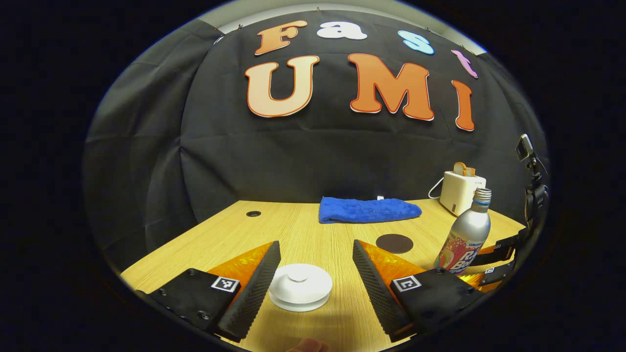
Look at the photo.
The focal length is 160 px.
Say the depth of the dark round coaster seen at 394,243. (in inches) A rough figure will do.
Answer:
13 in
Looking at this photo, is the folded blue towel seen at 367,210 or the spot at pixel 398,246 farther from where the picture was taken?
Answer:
the folded blue towel seen at 367,210
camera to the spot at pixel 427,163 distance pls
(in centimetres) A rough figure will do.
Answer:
54 cm
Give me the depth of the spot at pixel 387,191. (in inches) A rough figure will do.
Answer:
24 in
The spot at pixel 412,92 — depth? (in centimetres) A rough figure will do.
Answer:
43 cm
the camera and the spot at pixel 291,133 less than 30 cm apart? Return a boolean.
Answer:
false
